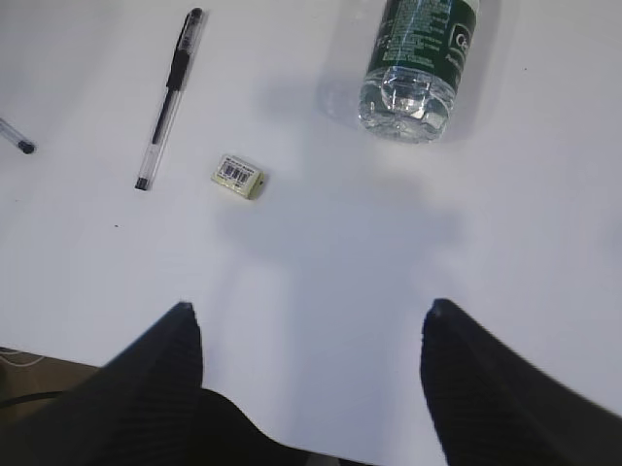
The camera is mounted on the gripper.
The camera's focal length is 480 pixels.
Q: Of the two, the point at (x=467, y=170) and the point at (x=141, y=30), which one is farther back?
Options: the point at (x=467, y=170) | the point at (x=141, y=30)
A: the point at (x=141, y=30)
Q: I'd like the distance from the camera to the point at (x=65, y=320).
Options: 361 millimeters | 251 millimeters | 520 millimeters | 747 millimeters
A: 361 millimeters
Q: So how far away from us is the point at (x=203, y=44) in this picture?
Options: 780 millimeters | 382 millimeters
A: 382 millimeters
